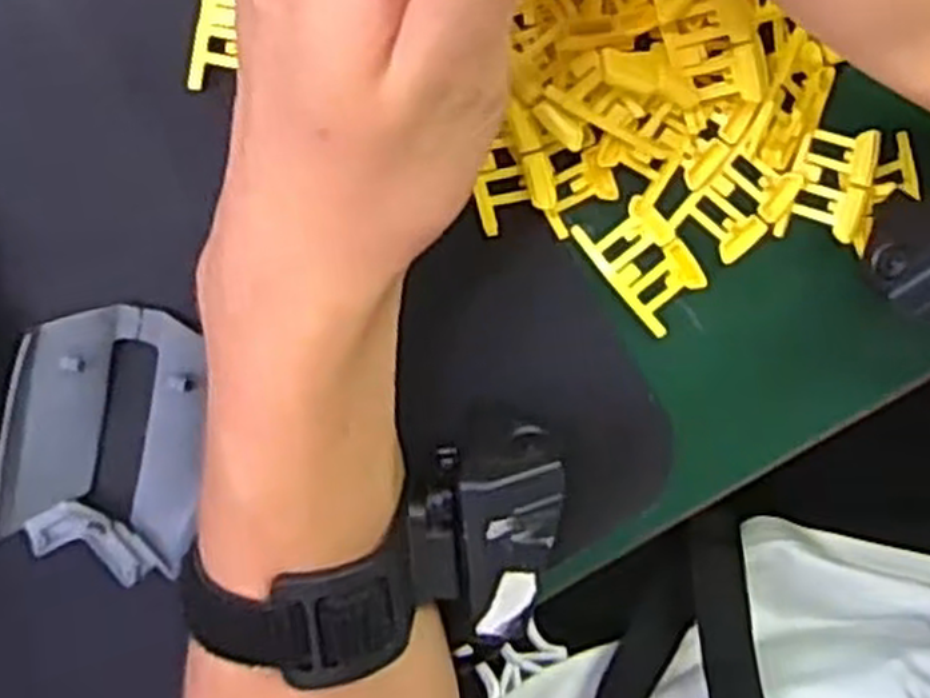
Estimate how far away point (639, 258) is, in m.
0.329
